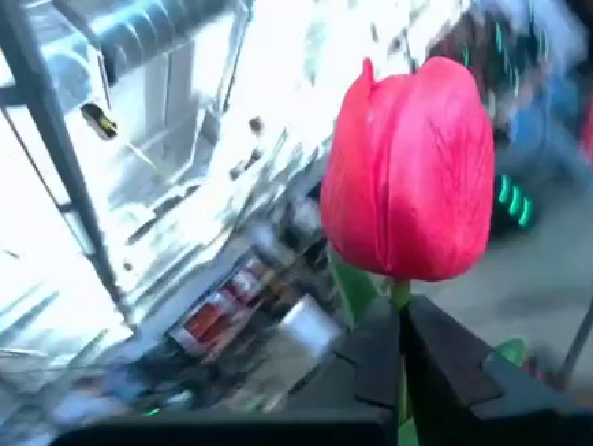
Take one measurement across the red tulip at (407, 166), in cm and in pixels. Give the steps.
Actual span ~ 4.4 cm
Opposite edges: (407, 75), (407, 278)
Apparent span = 278 - 75 = 203 px
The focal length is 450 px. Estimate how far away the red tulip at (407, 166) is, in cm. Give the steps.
Depth = focal length * actual span / apparent span = 450 * 4.4 / 203 = 9.8 cm
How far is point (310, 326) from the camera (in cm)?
474.2
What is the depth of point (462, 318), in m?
3.253
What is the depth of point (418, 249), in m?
0.095
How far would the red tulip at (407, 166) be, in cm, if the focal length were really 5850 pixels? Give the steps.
Depth = focal length * actual span / apparent span = 5850 * 4.4 / 203 = 126.8 cm
